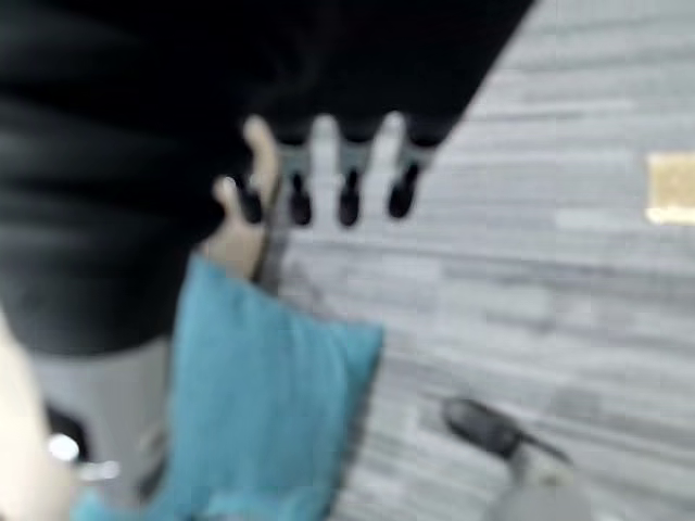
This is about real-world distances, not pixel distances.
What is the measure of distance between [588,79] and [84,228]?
792 mm

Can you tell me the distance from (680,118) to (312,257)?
64.5 centimetres

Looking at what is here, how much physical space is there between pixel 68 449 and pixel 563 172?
0.696 m

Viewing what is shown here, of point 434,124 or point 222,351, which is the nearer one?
point 434,124

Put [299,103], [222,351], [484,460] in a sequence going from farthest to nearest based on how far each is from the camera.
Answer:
[484,460] → [222,351] → [299,103]

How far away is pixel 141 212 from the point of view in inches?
2.58

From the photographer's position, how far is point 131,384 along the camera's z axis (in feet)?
0.284

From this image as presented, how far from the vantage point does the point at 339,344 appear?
0.544 metres

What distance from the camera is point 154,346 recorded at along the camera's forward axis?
8.5 cm

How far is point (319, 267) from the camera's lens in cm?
69.0

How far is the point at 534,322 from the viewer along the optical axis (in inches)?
21.16

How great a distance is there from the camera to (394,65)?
0.069 m

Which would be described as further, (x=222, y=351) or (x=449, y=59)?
(x=222, y=351)

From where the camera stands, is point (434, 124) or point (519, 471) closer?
point (434, 124)

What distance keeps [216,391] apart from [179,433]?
0.059 m

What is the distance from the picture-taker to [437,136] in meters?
0.094

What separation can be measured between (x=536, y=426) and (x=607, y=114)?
516 millimetres

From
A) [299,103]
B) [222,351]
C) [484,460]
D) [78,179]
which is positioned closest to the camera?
[78,179]

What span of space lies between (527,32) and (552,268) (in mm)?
474

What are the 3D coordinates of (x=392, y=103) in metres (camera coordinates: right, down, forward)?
(0.014, -0.040, 0.079)

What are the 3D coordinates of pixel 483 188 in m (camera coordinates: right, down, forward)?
(0.271, -0.158, 0.611)

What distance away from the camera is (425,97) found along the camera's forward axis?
7.7 cm

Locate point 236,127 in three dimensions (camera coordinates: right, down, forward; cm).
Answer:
(-1.9, -2.9, 6.8)
